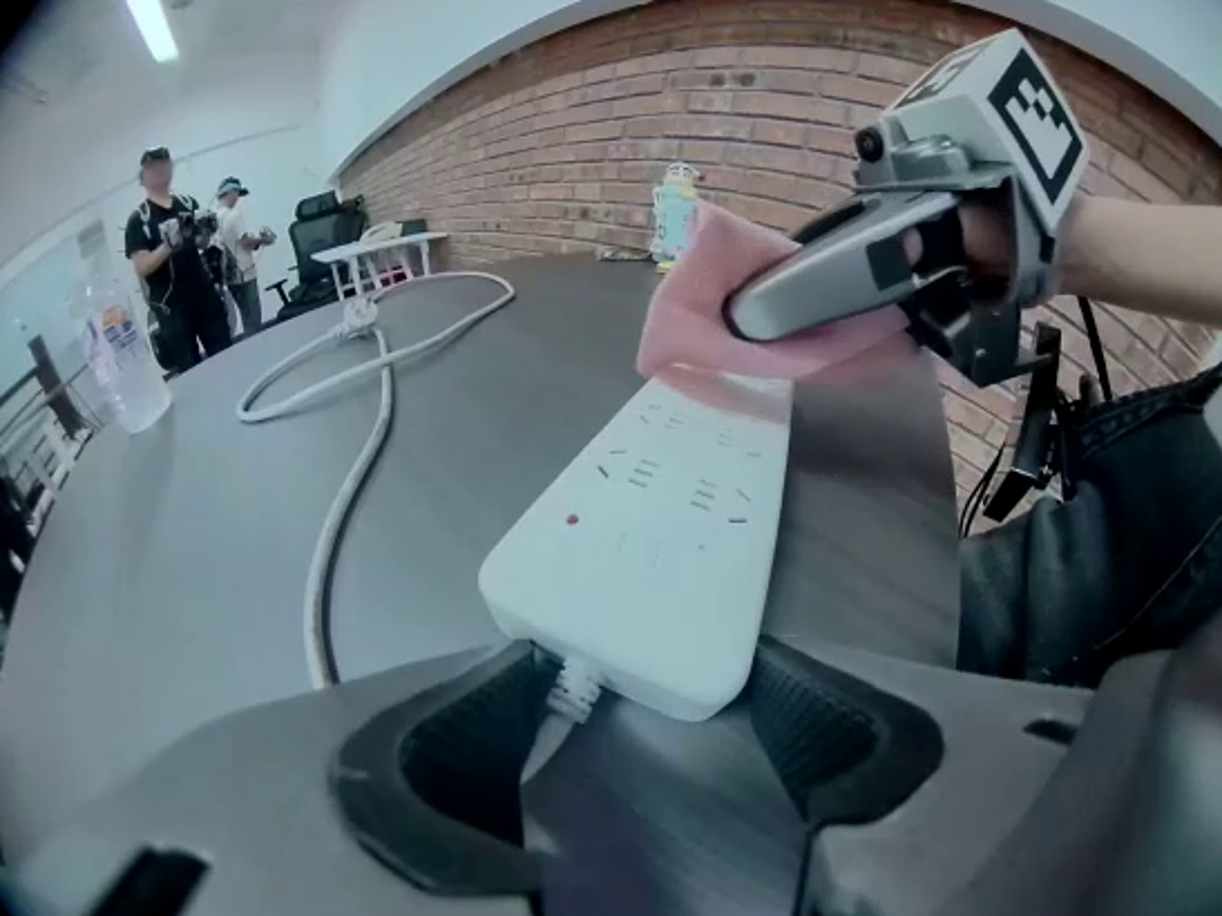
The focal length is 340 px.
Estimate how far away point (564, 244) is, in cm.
98.8
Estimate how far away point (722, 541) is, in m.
0.11
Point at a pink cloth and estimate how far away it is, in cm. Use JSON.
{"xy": [684, 329], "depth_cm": 14.3}
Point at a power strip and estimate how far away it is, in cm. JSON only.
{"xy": [635, 568], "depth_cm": 10.2}
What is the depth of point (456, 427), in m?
0.19
